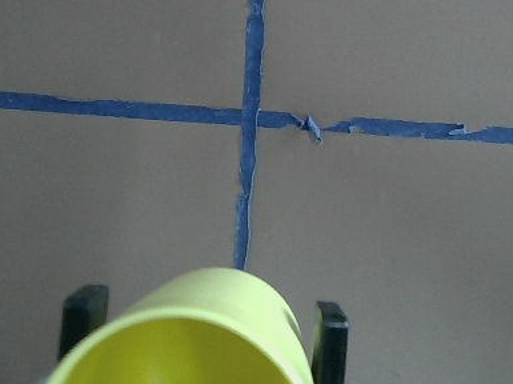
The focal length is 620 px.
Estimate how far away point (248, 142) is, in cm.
35.7
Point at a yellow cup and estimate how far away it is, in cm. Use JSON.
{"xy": [200, 370], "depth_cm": 20.2}
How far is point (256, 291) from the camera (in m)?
0.223
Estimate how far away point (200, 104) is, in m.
0.351
